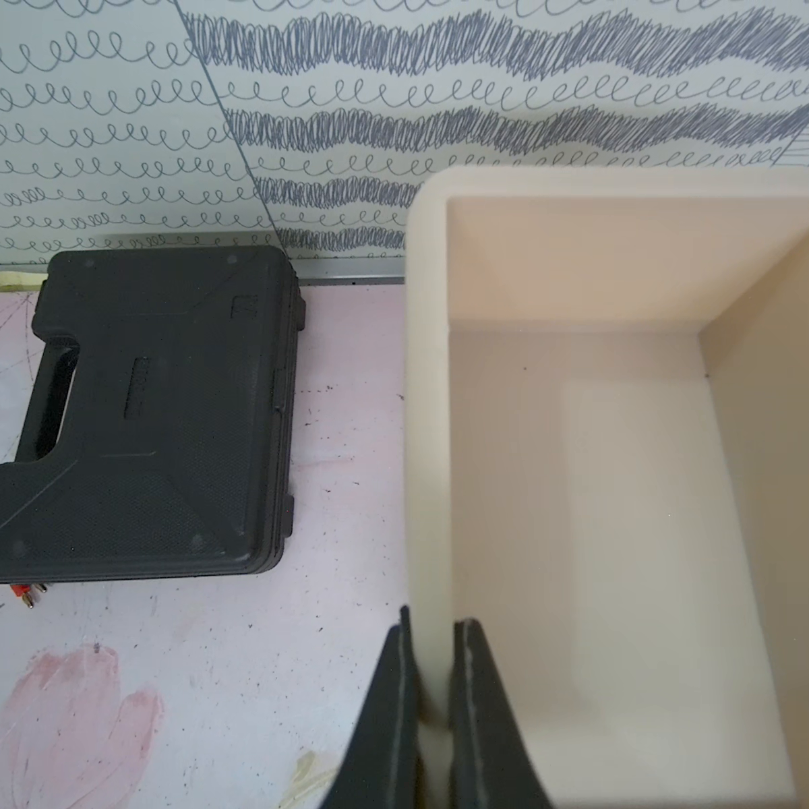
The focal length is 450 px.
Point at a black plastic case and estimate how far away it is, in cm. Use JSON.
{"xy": [142, 487], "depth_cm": 29.5}
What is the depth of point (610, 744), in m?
0.14
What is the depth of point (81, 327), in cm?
33.3
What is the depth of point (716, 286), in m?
0.15
